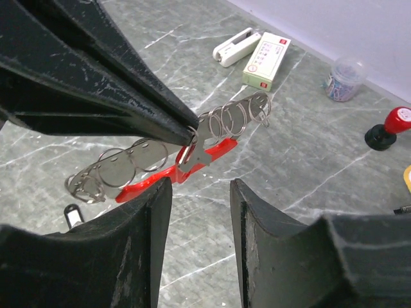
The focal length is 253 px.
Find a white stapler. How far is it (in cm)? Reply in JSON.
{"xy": [234, 46], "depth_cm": 49.1}
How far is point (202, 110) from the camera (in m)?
0.46
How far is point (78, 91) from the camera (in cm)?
9.0
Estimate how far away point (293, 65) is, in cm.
50.5
